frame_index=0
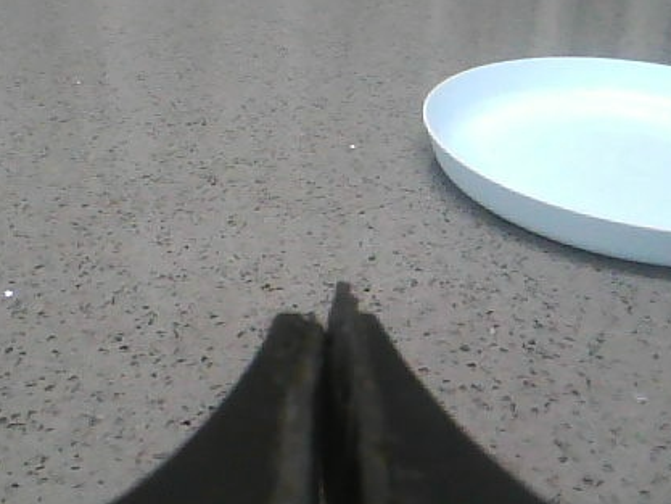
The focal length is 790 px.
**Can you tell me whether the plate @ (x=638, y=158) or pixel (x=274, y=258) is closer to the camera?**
Pixel (x=274, y=258).

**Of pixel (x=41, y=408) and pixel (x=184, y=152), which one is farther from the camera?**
Pixel (x=184, y=152).

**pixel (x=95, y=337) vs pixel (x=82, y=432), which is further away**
Pixel (x=95, y=337).

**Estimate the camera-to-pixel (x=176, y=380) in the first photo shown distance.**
Roughly 0.220 m.

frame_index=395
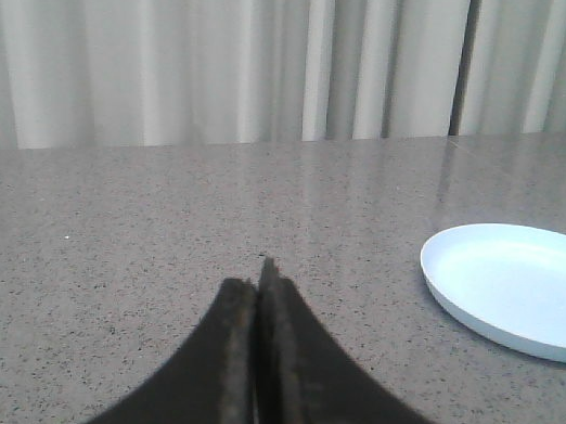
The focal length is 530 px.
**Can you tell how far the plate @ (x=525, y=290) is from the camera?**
Roughly 0.457 m.

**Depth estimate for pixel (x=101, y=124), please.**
Roughly 0.770 m.

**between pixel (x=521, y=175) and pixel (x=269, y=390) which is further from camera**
Pixel (x=521, y=175).

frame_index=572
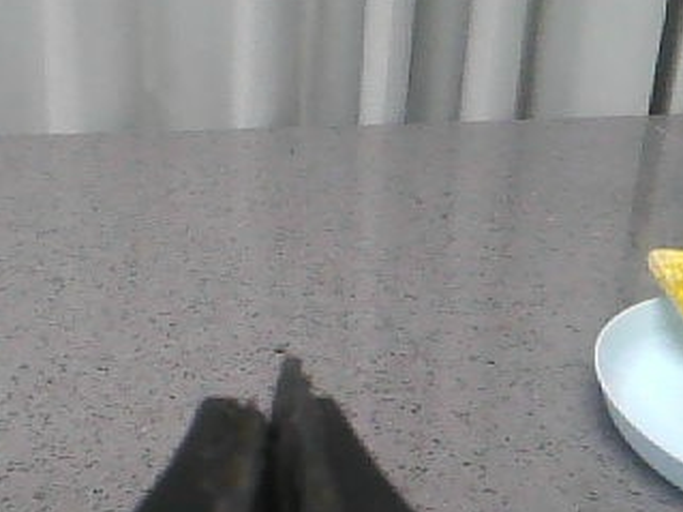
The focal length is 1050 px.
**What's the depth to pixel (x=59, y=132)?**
Roughly 0.771 m.

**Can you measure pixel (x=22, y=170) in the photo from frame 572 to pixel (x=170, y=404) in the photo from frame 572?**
Roughly 0.313 m.

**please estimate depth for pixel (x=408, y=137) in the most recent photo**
Roughly 0.799 m.

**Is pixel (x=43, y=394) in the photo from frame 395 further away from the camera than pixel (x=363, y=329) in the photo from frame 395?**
Nope.

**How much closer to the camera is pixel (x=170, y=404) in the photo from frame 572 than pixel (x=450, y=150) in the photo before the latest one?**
0.358 m.

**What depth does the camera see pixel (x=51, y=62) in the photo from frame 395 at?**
Roughly 0.708 m.

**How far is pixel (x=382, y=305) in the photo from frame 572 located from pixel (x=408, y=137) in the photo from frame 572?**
Roughly 0.286 m.

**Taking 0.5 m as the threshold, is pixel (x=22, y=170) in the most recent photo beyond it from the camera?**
Yep.

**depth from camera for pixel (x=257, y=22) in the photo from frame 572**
Roughly 0.766 m.

